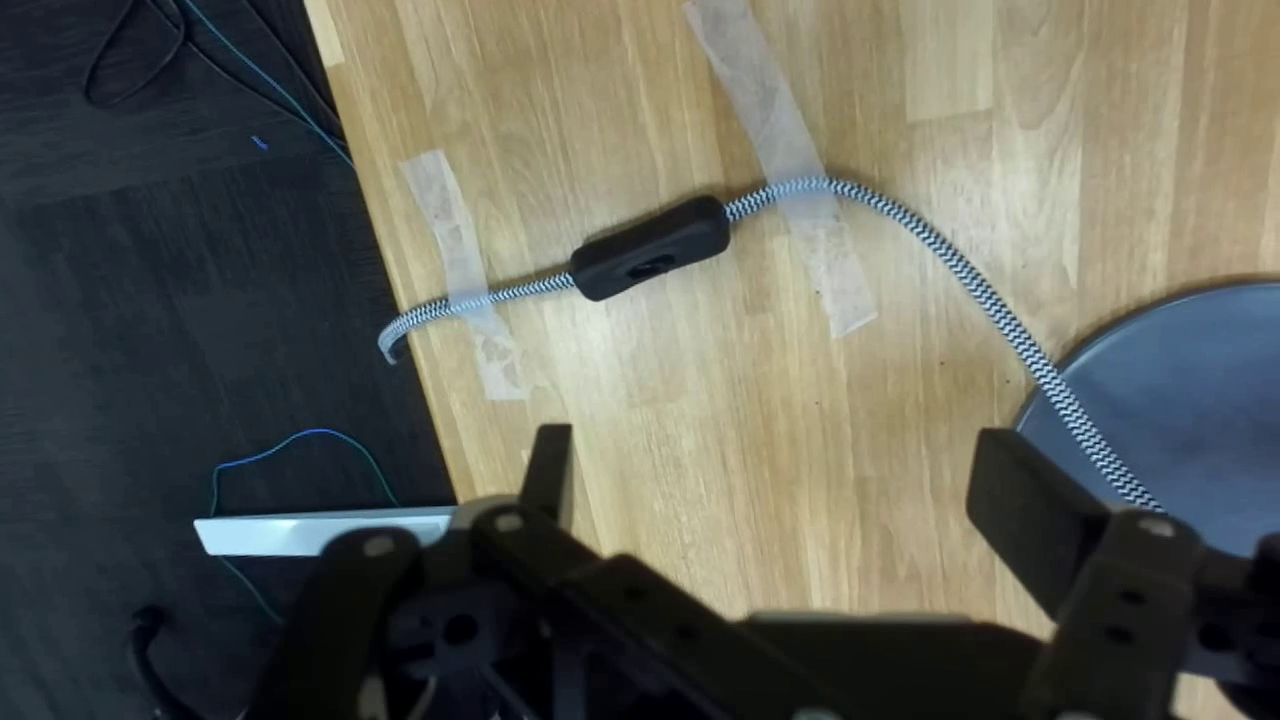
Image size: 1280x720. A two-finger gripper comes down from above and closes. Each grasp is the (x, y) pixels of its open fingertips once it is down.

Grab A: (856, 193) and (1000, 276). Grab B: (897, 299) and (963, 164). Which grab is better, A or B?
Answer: B

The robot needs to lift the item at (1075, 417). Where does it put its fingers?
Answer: [[898, 282], [950, 180]]

